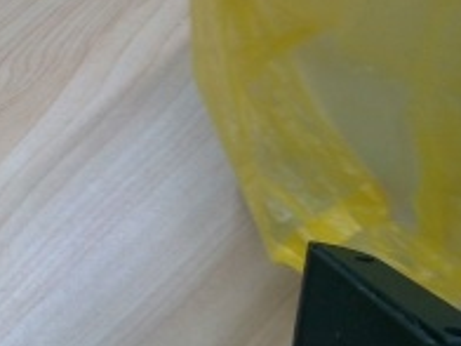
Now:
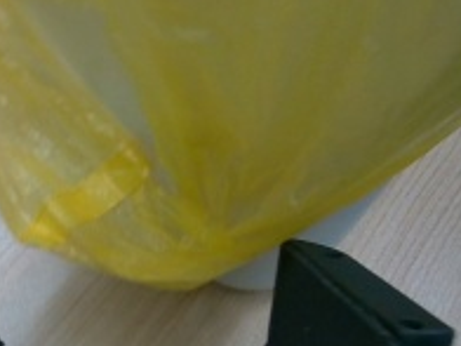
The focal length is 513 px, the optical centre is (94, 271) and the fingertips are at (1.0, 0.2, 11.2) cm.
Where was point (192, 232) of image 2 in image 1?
[432, 266]
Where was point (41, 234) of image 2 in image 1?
[288, 256]
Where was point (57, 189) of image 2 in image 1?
[305, 219]
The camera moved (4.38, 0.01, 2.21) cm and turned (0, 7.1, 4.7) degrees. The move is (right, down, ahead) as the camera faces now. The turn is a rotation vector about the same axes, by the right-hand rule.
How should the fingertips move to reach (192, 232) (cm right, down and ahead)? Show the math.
Same point in image 1: (432, 266)
Lens distortion: small
Corrected for the turn = (432, 266) rotated by (0, -7.1, -4.7) degrees = (346, 243)
Shift in x = 346 - 192 = 154 px
Pixels from centre = 346 - 94 = 252 px
Depth = (focal length · move right - pixels from centre · move ahead) / shift = (513 · 4.38 - 252 · 2.21) / 154 = (2246.94 - 556.92) / 154 = 1690.02 / 154 = 11.0 cm
Right of the camera = (x - centre x) · depth / focal length = (192 - 94) · 11.0 / 513 = 2.1 cm
Down from the camera = (y - centre y) · depth / focal length = (232 - 271) · 11.0 / 513 = -0.8 cm
Offset = (right, down, depth) - fingertips = (2.1, -0.8, 11.0) - (1.0, 0.2, 11.2) = (1.1, -1.0, -0.2) cm
Between the fingers? maybe
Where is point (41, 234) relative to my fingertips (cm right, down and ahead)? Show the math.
Same point in image 1: (288, 256)
Lens distortion: small
Corrected for the turn = (288, 256) rotated by (0, -7.1, -4.7) degrees = (217, 244)
Shift in x = 217 - 41 = 176 px
Pixels from centre = 217 - 94 = 123 px
Depth = (focal length · move right - pixels from centre · move ahead) / shift = (513 · 4.38 - 123 · 2.21) / 176 = (2246.94 - 271.83) / 176 = 1975.11 / 176 = 11.2 cm
Right of the camera = (x - centre x) · depth / focal length = (41 - 94) · 11.2 / 513 = -1.2 cm
Down from the camera = (y - centre y) · depth / focal length = (234 - 271) · 11.2 / 513 = -0.8 cm
Offset = (right, down, depth) - fingertips = (-1.2, -0.8, 11.2) - (1.0, 0.2, 11.2) = (-2.2, -1.0, 0.0) cm
Between the fingers? maybe
